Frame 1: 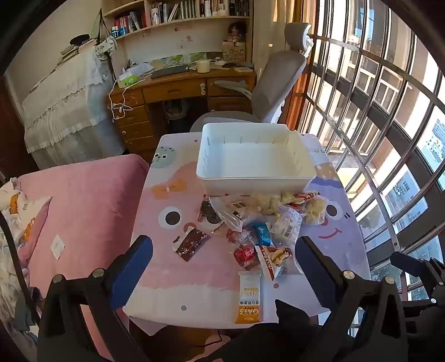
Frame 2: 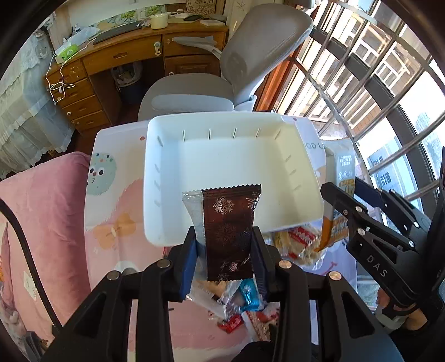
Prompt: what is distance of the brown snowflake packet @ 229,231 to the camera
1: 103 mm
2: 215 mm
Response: 1

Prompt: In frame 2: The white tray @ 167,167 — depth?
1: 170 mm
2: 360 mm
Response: 2

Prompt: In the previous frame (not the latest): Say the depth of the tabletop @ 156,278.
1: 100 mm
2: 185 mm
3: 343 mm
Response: 3

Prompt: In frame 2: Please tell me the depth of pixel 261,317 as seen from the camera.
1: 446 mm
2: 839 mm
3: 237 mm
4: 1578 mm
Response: 3

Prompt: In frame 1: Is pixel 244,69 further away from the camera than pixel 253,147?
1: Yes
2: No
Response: 1

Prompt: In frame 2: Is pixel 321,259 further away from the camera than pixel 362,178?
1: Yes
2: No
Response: 2

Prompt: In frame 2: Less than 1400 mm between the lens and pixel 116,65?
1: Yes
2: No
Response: 1

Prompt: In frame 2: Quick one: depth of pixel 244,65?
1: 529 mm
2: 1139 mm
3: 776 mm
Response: 1

